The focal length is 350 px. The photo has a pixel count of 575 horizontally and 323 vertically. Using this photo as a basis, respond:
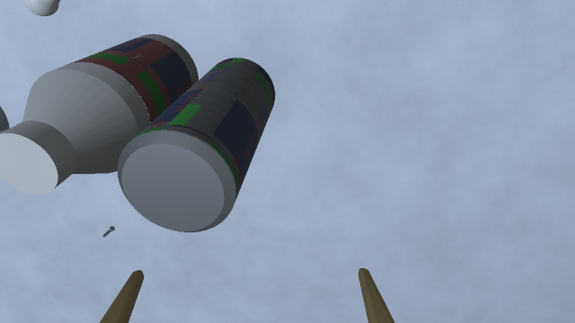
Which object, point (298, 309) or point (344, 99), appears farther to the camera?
point (298, 309)

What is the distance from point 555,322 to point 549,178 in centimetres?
17.5

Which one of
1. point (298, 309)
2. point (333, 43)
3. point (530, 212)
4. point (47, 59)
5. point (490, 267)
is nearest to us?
point (333, 43)

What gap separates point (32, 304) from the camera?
1.406 feet

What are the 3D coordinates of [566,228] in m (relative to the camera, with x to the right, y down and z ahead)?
(0.233, 0.056, 0.297)

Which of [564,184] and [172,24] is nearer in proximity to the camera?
[172,24]

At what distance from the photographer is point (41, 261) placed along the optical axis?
38.8 cm

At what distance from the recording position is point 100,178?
32.3 centimetres

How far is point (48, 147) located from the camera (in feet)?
0.477

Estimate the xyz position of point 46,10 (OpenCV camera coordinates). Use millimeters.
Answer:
(-162, -101, 238)

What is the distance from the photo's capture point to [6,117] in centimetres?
30.2

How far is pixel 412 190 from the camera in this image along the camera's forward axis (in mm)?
295

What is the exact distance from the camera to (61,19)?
256 mm

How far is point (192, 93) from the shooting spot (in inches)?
7.25

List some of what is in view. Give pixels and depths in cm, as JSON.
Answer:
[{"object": "bolt", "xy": [108, 231], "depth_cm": 35.0}, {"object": "can", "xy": [199, 149], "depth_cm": 14.2}, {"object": "bottle", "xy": [92, 111], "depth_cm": 16.6}]

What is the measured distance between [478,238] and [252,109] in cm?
23.8

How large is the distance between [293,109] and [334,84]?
0.036 m

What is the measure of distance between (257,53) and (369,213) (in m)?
0.165
